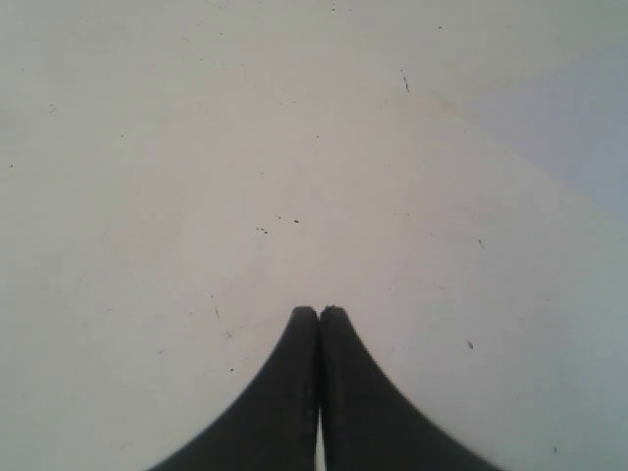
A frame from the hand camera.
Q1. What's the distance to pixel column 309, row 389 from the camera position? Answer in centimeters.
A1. 8 cm.

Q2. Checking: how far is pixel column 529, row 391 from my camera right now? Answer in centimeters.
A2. 24 cm.

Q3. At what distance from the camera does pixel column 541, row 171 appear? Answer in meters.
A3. 0.36 m.

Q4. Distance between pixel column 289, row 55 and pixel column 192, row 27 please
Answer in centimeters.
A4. 13 cm.

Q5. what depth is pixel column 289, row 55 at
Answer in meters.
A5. 0.50 m.

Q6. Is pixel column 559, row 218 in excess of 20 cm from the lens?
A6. Yep.

